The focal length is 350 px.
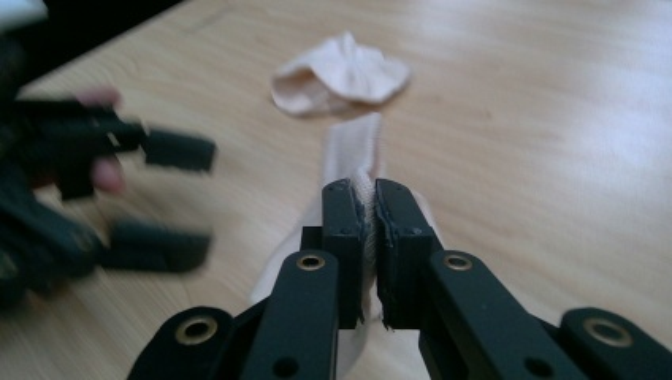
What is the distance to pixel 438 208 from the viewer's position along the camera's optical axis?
0.701 feet

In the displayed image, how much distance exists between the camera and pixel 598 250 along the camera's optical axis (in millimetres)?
186

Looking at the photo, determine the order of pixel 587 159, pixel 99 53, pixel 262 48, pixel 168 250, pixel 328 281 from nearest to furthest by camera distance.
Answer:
pixel 328 281 < pixel 168 250 < pixel 587 159 < pixel 262 48 < pixel 99 53

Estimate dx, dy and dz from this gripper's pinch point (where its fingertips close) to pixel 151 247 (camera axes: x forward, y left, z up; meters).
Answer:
(0.022, 0.081, -0.016)

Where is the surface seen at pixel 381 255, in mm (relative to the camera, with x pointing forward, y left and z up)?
(83, -11, -16)

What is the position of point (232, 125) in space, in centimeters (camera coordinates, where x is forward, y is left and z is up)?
(28.4, 8.5, 5.3)

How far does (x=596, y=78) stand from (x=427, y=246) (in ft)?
0.962

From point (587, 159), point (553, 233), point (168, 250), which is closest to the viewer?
point (168, 250)

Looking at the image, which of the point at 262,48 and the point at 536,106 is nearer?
the point at 536,106

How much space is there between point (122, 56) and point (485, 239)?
1.347 feet

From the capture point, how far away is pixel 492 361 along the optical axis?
4.7 cm

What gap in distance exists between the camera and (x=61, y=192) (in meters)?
0.180

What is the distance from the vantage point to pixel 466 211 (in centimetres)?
21.0

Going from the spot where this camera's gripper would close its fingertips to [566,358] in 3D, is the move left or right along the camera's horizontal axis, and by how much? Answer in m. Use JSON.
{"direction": "right", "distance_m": 0.023}

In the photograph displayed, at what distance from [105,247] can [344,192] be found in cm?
9.9

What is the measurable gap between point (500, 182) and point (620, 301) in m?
0.087

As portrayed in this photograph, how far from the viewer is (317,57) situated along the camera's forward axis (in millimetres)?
286

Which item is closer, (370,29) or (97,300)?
(97,300)

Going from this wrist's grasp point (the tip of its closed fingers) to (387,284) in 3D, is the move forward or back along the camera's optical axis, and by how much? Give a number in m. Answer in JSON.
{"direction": "back", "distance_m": 0.033}

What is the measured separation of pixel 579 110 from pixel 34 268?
326 millimetres

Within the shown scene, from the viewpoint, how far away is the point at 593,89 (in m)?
0.266

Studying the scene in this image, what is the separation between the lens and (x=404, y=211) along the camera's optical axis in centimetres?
8.5

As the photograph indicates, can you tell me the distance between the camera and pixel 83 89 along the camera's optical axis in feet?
1.129

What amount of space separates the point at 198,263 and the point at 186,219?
0.096 metres

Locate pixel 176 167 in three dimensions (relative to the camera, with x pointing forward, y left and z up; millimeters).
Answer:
(209, 96, 14)

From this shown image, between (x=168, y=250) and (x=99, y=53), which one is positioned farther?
(x=99, y=53)

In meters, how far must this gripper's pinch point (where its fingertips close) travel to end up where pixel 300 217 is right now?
0.112
